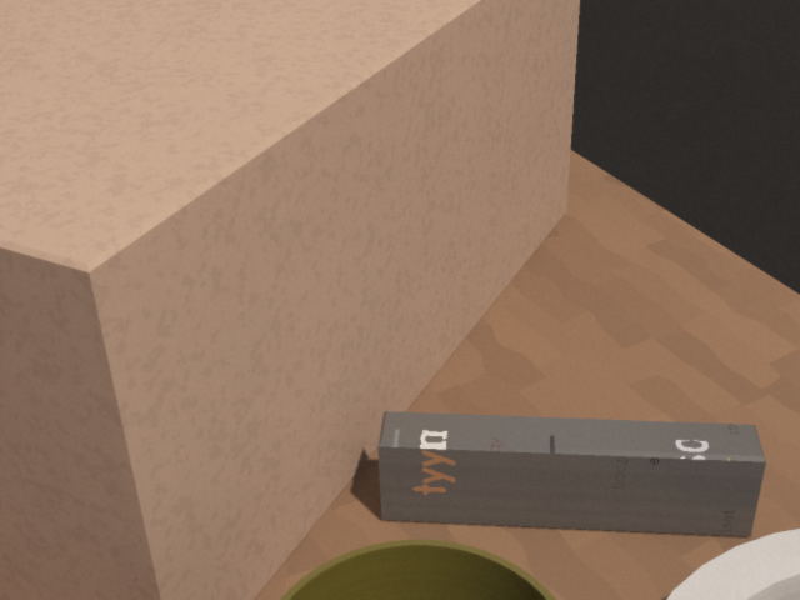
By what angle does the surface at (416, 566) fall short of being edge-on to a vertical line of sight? 0 deg
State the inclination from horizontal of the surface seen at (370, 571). 90 deg
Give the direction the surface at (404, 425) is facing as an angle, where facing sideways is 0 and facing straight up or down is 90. 90 deg
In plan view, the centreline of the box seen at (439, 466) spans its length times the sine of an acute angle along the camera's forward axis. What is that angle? 5 deg
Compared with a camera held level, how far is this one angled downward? 33 deg
